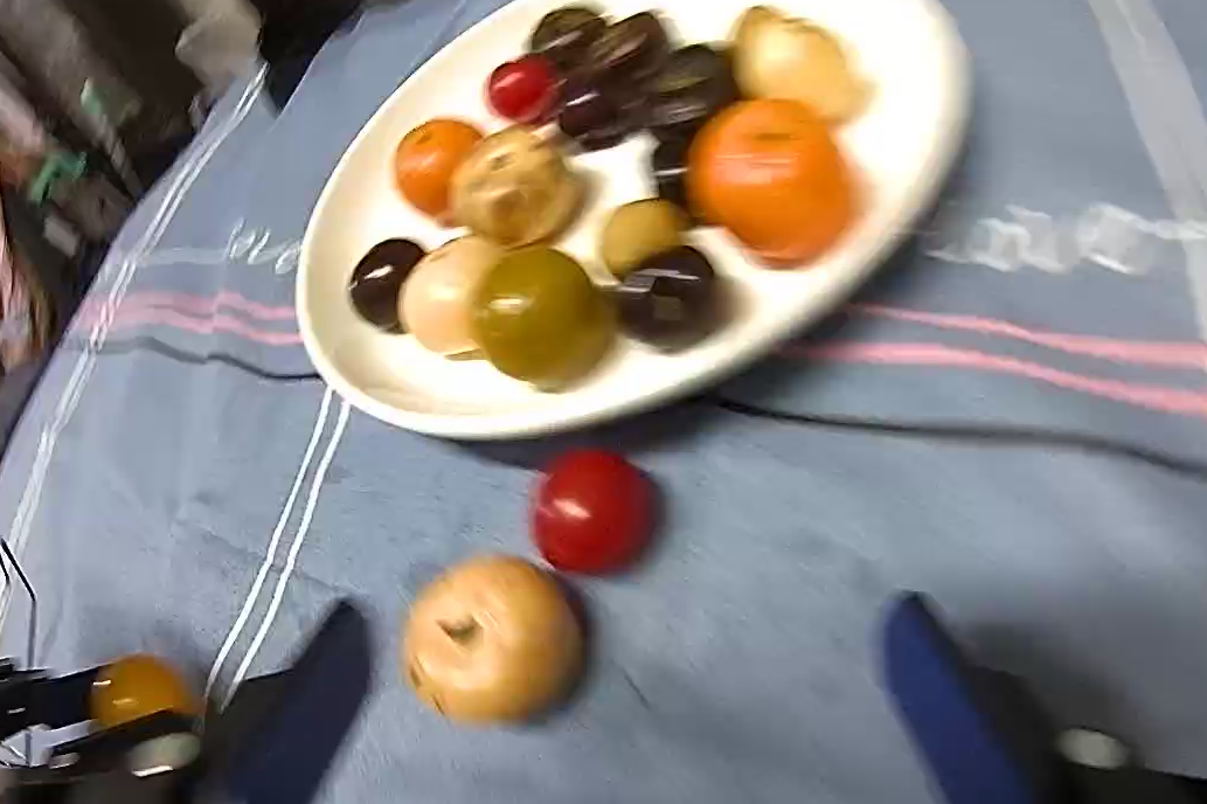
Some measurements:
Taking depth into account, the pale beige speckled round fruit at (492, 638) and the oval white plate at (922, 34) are 22 cm apart.
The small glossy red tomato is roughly 3 cm across.
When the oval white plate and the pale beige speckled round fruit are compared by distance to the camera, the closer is the pale beige speckled round fruit.
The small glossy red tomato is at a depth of 17 cm.
